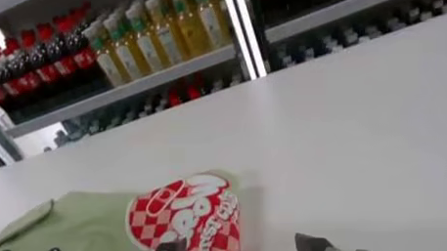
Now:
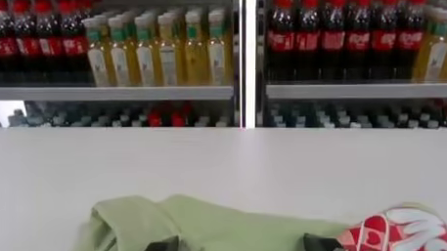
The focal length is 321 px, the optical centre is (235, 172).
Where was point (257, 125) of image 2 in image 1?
[268, 72]
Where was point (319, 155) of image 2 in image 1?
[314, 83]
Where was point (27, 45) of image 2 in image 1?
[46, 72]
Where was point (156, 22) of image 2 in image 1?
[145, 9]
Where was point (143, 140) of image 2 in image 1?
[166, 120]
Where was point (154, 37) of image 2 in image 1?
[148, 23]
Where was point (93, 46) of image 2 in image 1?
[99, 52]
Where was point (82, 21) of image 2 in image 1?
[83, 33]
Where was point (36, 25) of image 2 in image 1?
[47, 52]
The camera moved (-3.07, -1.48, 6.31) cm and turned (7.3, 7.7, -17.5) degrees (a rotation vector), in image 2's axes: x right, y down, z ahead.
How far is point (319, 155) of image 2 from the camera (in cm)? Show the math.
Same point in image 1: (314, 83)
Lens distortion: small
Without the rotation = (314, 83) rotated by (-7.3, -7.7, 17.5) degrees = (285, 147)
Disparity in x = 285 - 319 = -34 px
Pixels from centre = 285 - 235 = 50 px
Depth = (focal length * move right - pixels from centre * move ahead) / disparity = (321 * (-3.07) - 50 * 6.31) / (-34) = (-985.47 - 315.5) / (-34) = -1300.97 / (-34) = 38.3 cm
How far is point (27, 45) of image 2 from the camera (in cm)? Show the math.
Same point in image 1: (46, 72)
Lens distortion: small
Without the rotation = (46, 72) rotated by (-7.3, -7.7, 17.5) degrees = (29, 48)
Disparity in y = 48 - 45 = 3 px, too small to triangulate
Depth by eye: about 95.4 cm
